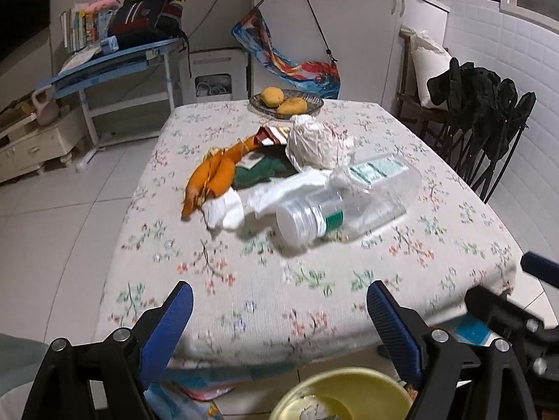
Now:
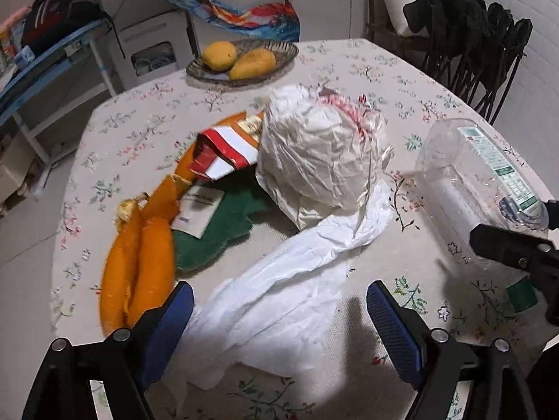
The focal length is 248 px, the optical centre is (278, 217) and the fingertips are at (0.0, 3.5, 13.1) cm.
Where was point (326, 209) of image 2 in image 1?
[316, 167]
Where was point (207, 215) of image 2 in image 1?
[255, 162]
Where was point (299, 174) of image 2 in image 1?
[303, 147]
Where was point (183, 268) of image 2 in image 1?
[236, 181]
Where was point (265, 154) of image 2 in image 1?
[290, 140]
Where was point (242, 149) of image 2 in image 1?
[280, 138]
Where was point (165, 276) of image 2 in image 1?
[229, 178]
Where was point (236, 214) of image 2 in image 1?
[269, 165]
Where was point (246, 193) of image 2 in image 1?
[277, 159]
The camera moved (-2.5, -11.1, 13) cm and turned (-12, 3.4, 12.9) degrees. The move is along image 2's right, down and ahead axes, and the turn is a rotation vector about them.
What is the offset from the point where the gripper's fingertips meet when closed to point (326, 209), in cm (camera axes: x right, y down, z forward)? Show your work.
Match in image 1: (316, 167)
Lens distortion: small
Corrected for the turn = (316, 167) rotated by (12, -3.4, -12.9) degrees = (284, 104)
Disparity in y = 104 - 209 = -105 px
Pixels from centre = 104 - 217 = -113 px
Depth = (focal length * move down - pixels from centre * move ahead) / disparity = (248 * (-11.1) - (-113) * 13) / (-105) = (-2752.8 - (-1469)) / (-105) = -1283.8 / (-105) = 12.2 cm
Right of the camera = (x - centre x) * depth / focal length = (326 - 278) * 12.2 / 248 = 2.4 cm
Down from the camera = (y - centre y) * depth / focal length = (209 - 217) * 12.2 / 248 = -0.4 cm
From the fingertips = (right, down, depth) - fingertips = (2.4, -0.4, 12.2) - (0.0, 3.5, 13.1) = (2.4, -3.9, -0.9) cm
Between the fingers? no
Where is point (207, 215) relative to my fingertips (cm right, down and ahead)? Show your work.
Match in image 1: (255, 162)
Lens distortion: small
Corrected for the turn = (255, 162) rotated by (12, -3.4, -12.9) degrees = (219, 113)
Disparity in y = 113 - 215 = -102 px
Pixels from centre = 113 - 217 = -104 px
Depth = (focal length * move down - pixels from centre * move ahead) / disparity = (248 * (-11.1) - (-104) * 13) / (-102) = (-2752.8 - (-1352)) / (-102) = -1400.8 / (-102) = 13.7 cm
Right of the camera = (x - centre x) * depth / focal length = (207 - 278) * 13.7 / 248 = -3.9 cm
Down from the camera = (y - centre y) * depth / focal length = (215 - 217) * 13.7 / 248 = -0.1 cm
From the fingertips = (right, down, depth) - fingertips = (-3.9, -0.1, 13.7) - (0.0, 3.5, 13.1) = (-3.9, -3.6, 0.6) cm
Between the fingers? no
